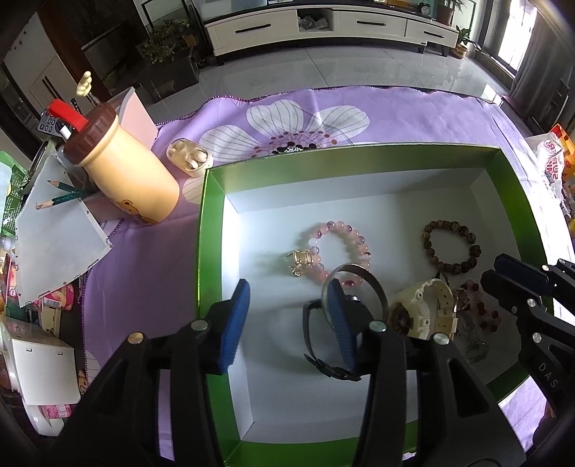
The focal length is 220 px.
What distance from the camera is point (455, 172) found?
17.2 centimetres

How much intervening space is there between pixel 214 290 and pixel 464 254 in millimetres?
227

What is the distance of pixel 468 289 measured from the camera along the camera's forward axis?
15.2cm

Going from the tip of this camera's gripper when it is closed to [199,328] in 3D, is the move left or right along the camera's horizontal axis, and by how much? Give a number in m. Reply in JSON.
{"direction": "left", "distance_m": 0.034}

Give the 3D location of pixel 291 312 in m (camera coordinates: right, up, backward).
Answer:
(0.003, -0.070, -0.172)

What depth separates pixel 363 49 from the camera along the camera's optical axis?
3.863 feet

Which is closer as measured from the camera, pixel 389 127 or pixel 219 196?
pixel 219 196

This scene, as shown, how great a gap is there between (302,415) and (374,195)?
0.214 meters

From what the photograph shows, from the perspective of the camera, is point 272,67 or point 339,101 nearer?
point 339,101

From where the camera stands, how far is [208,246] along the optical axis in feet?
0.452

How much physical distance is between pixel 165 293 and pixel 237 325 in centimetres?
14.3

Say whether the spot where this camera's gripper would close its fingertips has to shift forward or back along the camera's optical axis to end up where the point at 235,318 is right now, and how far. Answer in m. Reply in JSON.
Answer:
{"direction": "back", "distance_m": 0.042}

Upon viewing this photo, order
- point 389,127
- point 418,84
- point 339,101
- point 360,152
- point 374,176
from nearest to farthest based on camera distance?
point 360,152 < point 374,176 < point 389,127 < point 339,101 < point 418,84

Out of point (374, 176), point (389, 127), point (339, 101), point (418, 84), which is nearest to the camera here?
point (374, 176)

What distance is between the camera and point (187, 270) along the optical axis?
0.647 feet

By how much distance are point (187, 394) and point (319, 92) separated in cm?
35.3

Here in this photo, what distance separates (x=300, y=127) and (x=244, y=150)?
76mm

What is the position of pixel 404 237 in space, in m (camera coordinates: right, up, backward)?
(0.109, -0.009, -0.185)

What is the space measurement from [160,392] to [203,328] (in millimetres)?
175

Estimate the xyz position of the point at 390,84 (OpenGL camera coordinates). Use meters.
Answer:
(0.593, 0.824, -0.974)

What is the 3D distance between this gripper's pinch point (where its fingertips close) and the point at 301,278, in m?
0.054

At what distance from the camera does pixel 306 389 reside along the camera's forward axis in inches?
5.68

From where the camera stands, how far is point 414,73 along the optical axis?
1.031 metres

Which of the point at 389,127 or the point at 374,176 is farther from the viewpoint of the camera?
the point at 389,127

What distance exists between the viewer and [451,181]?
18.5cm

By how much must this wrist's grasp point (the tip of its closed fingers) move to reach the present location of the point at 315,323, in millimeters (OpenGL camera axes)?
(23, -43, -35)

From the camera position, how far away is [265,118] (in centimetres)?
27.3
